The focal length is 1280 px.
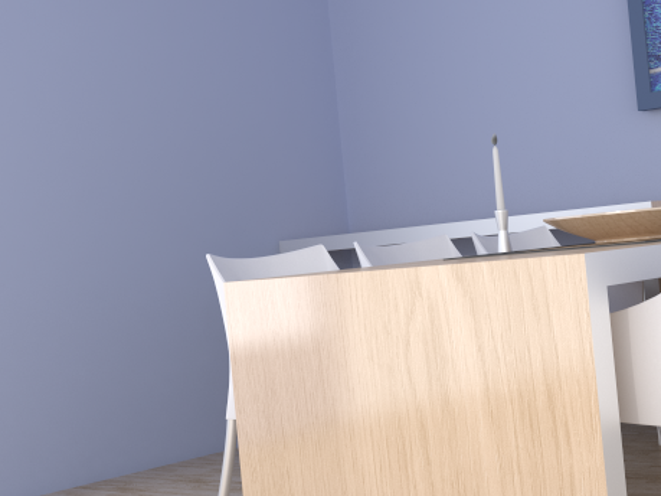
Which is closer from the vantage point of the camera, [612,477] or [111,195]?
[612,477]

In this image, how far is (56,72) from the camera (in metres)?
4.81

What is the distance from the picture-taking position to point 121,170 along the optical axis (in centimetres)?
500

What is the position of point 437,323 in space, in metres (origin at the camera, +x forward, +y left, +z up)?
(2.62, -0.22, -0.16)

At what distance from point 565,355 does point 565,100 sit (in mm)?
2839

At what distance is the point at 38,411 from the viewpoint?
15.2 ft

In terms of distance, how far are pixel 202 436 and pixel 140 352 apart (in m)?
0.46

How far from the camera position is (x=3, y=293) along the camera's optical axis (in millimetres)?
4581

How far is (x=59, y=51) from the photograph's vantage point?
482cm

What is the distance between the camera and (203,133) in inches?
209

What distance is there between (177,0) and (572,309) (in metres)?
3.27

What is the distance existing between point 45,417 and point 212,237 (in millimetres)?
1064

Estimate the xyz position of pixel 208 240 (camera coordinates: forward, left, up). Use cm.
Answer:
(529, 50, 3)

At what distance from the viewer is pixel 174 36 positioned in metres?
5.24

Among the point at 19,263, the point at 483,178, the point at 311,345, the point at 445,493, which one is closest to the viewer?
the point at 445,493

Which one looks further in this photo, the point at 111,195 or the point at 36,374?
the point at 111,195

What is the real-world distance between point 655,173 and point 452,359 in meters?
2.50

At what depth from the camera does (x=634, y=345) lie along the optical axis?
8.14ft

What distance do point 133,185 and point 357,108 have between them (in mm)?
1270

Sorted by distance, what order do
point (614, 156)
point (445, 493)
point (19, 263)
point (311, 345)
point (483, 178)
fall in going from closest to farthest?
point (445, 493), point (311, 345), point (19, 263), point (614, 156), point (483, 178)

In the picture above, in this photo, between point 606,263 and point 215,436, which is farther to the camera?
point 215,436

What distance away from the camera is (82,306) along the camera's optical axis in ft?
15.8

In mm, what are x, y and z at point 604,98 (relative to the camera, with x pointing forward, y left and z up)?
(4965, -1074, 585)
